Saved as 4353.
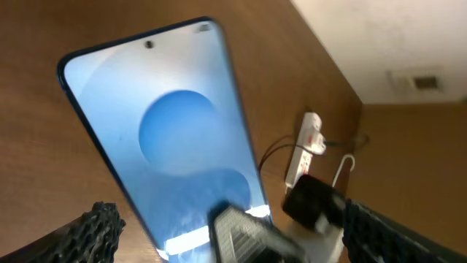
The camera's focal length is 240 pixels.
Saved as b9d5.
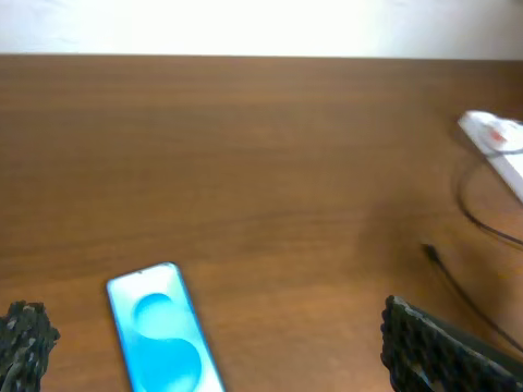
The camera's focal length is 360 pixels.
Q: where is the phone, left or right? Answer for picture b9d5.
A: left
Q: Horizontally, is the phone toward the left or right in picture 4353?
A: left
